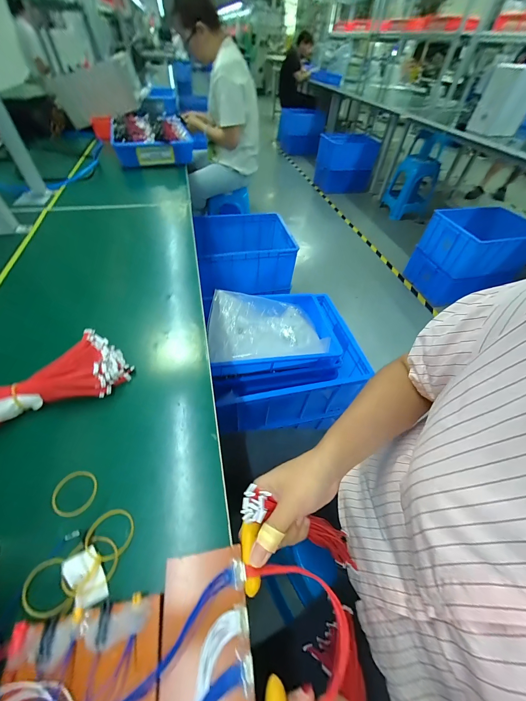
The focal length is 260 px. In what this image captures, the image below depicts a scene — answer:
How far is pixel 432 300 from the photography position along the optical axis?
1647 mm

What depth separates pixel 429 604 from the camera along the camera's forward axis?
23.3 cm

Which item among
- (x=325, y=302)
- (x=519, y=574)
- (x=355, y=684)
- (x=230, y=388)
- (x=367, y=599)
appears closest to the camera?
(x=519, y=574)

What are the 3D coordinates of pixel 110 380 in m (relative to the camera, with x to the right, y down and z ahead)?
(-0.218, 0.042, 0.367)

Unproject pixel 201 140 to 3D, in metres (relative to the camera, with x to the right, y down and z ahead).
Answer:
(-0.369, -1.251, 1.524)

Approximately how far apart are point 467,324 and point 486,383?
7.8 cm

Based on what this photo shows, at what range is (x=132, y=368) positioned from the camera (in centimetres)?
39.7

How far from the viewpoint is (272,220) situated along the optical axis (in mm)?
1355

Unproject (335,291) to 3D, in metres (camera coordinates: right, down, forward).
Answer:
(0.537, -0.443, 1.909)

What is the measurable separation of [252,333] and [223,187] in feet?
3.820

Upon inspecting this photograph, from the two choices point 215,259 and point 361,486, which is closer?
point 361,486

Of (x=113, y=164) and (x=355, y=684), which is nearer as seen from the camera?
(x=355, y=684)

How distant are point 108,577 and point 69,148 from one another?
5.254 ft

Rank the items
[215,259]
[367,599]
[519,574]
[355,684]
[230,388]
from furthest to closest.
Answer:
1. [215,259]
2. [230,388]
3. [367,599]
4. [355,684]
5. [519,574]

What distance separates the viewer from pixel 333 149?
2.261m

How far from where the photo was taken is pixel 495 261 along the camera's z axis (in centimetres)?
136.7

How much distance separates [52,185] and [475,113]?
87.31 inches

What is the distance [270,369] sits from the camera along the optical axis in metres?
0.762

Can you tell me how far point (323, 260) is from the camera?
201.9 centimetres

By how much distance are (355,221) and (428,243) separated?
814 millimetres

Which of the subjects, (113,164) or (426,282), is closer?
(113,164)

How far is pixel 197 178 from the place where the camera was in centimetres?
141.5

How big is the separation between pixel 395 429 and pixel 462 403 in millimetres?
146
